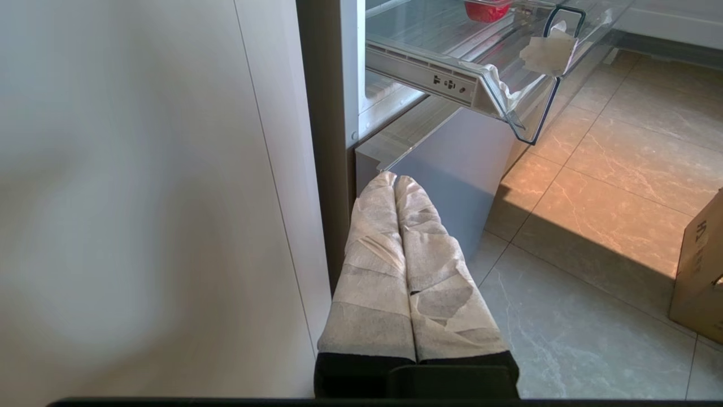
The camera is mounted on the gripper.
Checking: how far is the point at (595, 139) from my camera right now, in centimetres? 180.9 cm
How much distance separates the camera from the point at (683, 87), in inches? 84.7 in
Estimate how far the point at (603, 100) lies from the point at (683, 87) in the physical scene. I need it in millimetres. 545 mm
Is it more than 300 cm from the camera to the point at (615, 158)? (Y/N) N
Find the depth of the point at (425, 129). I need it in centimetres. 52.3 cm
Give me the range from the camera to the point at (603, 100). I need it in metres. 2.057 m
